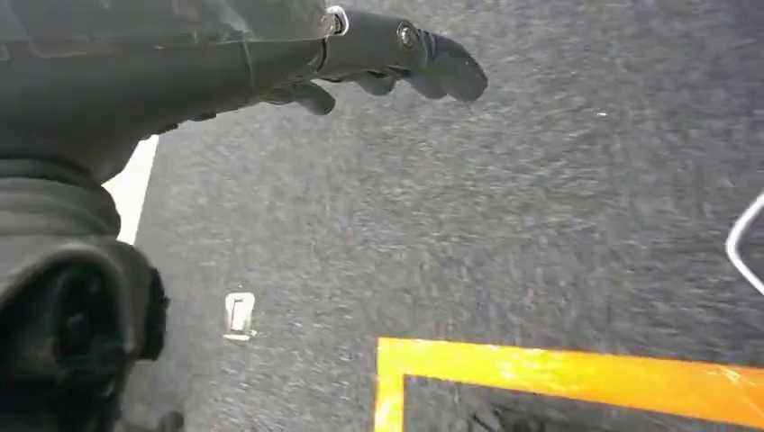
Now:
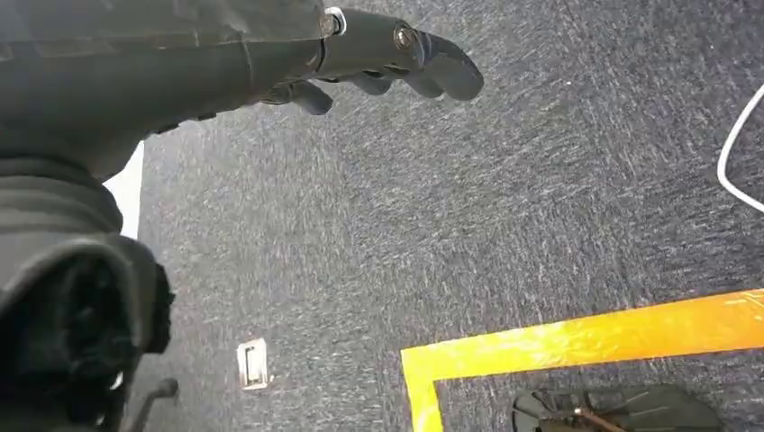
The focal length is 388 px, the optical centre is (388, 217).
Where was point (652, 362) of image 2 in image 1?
[615, 409]
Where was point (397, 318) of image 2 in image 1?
[382, 306]
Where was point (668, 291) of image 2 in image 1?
[649, 347]
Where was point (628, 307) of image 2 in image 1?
[606, 352]
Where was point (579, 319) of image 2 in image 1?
[555, 352]
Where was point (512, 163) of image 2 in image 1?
[526, 182]
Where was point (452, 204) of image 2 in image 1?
[459, 209]
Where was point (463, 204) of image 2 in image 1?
[469, 212]
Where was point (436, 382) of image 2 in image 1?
[405, 376]
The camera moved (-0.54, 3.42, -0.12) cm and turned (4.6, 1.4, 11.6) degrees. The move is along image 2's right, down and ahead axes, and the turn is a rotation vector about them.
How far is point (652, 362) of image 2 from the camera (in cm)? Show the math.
Match in image 1: (615, 409)
Lens distortion: small
With the camera's turn undone = (615, 409) rotated by (-4.6, -1.4, -11.6) degrees = (649, 395)
Parallax in y = 395 - 362 = 33 px
Pixels from centre = 395 - 217 = 178 px
Depth = (focal length × move down - pixels from centre × move ahead) / parallax = (388 × 3.42 - 178 × (-0.12)) / 33 = (1326.96 - (-21.36)) / 33 = 1348.32 / 33 = 40.9 cm
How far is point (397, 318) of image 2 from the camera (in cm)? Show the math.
Match in image 1: (382, 306)
Lens distortion: small
With the camera's turn undone = (382, 306) rotated by (-4.6, -1.4, -11.6) degrees = (394, 340)
Parallax in y = 340 - 318 = 22 px
Pixels from centre = 340 - 217 = 123 px
Depth = (focal length × move down - pixels from centre × move ahead) / parallax = (388 × 3.42 - 123 × (-0.12)) / 22 = (1326.96 - (-14.76)) / 22 = 1341.72 / 22 = 61.0 cm
